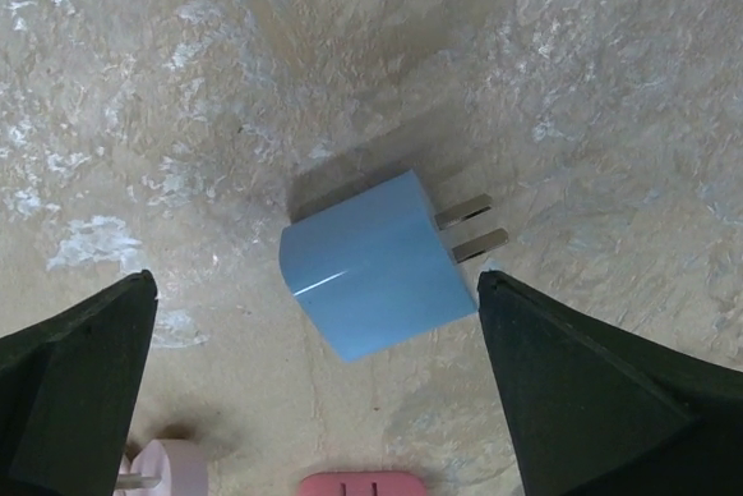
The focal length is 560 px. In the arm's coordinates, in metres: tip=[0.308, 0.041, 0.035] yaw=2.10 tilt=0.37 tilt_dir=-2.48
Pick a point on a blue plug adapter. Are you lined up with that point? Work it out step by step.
Blue plug adapter: at (373, 265)
Where the gripper would land: (317, 295)
Gap right in the picture ≈ 0.015 m
Gap up in the picture ≈ 0.011 m
Picture right, in the arm's axes = (cos(yaw), sin(yaw)) = (cos(2.10), sin(2.10)) = (-0.505, 0.863)
Picture up, in the arm's axes = (-sin(yaw), cos(yaw)) = (-0.863, -0.505)
Move = gap right × picture right + gap up × picture up = 0.015 × (-0.505, 0.863) + 0.011 × (-0.863, -0.505) = (-0.017, 0.007) m
New position = tip + move = (0.308, 0.041) + (-0.017, 0.007) = (0.291, 0.048) m
Distance to move = √((-0.017)² + 0.007²) = 0.018 m
Lined up (within 0.02 m)? 0.018 < 0.02, so yes
